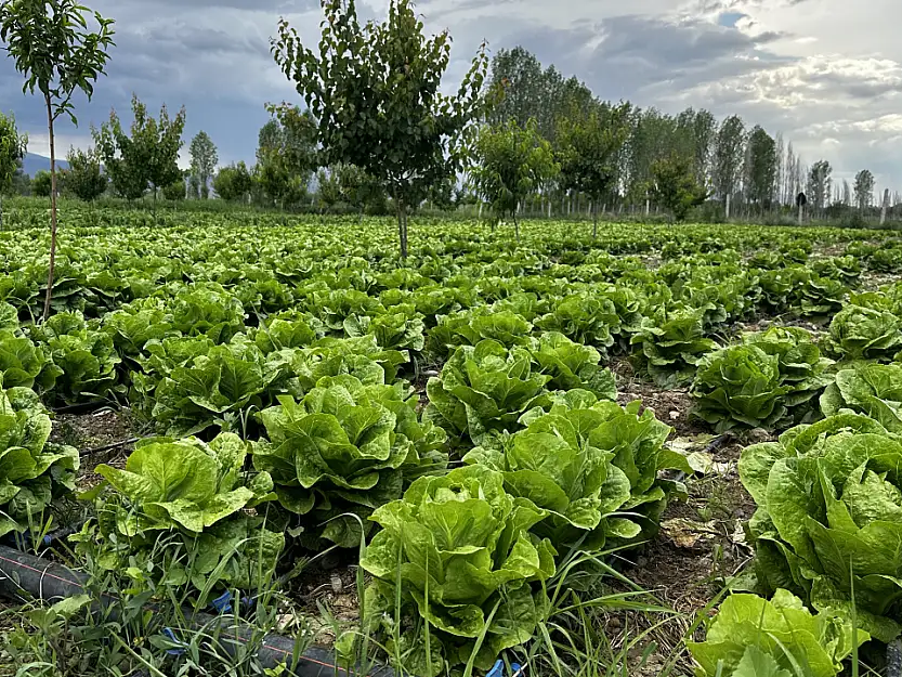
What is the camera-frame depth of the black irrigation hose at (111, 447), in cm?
371.7
